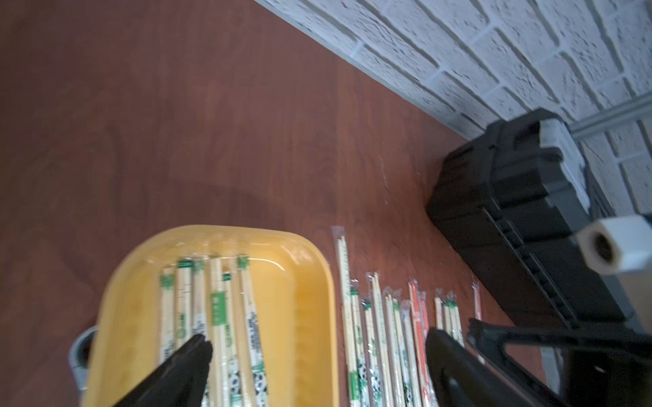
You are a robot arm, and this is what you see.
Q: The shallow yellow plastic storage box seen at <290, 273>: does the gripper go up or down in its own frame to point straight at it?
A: You'd move down.
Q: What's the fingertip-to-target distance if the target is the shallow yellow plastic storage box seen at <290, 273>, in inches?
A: About 6.5 inches straight-line.
